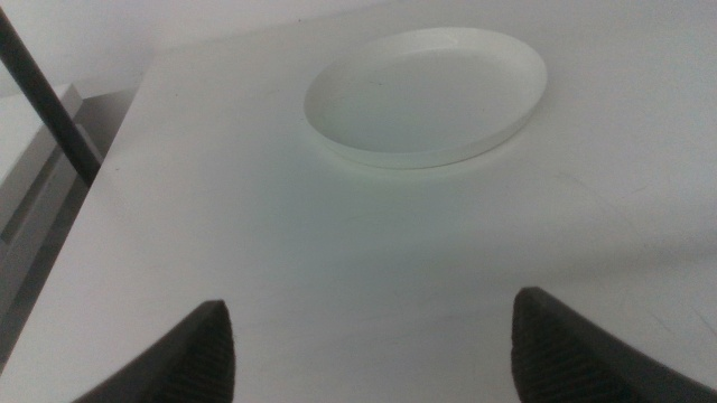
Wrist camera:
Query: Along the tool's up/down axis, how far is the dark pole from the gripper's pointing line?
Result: 0.034 metres up
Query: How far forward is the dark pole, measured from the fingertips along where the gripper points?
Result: ~0.273 metres
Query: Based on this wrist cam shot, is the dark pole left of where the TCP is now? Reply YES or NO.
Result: YES
